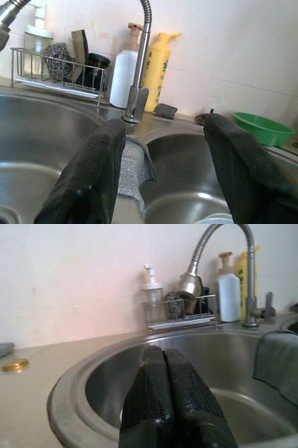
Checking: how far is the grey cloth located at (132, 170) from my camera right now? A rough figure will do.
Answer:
approx. 23 cm
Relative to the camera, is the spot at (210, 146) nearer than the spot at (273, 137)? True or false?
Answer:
true
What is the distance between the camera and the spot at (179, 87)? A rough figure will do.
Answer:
approx. 49 cm
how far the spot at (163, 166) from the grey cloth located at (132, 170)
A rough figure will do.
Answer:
approx. 15 cm
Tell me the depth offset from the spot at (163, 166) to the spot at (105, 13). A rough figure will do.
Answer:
approx. 7 cm
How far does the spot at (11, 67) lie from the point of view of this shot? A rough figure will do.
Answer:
approx. 43 cm
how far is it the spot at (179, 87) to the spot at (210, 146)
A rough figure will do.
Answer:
approx. 40 cm
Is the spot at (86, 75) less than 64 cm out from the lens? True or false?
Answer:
true
